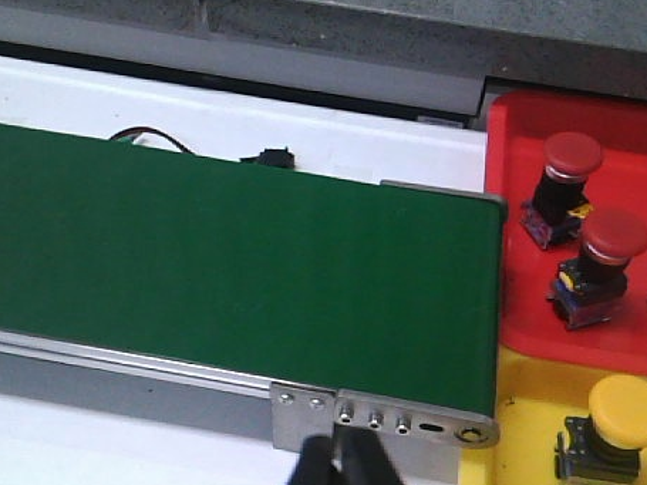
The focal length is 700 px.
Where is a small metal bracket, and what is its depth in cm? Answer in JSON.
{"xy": [305, 411], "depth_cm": 35.8}
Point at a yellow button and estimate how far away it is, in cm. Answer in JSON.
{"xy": [630, 413], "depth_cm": 33.1}
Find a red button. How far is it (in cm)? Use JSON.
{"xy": [573, 155], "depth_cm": 44.4}
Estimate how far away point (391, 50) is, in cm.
52.9
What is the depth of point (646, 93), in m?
0.517
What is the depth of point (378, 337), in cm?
36.3
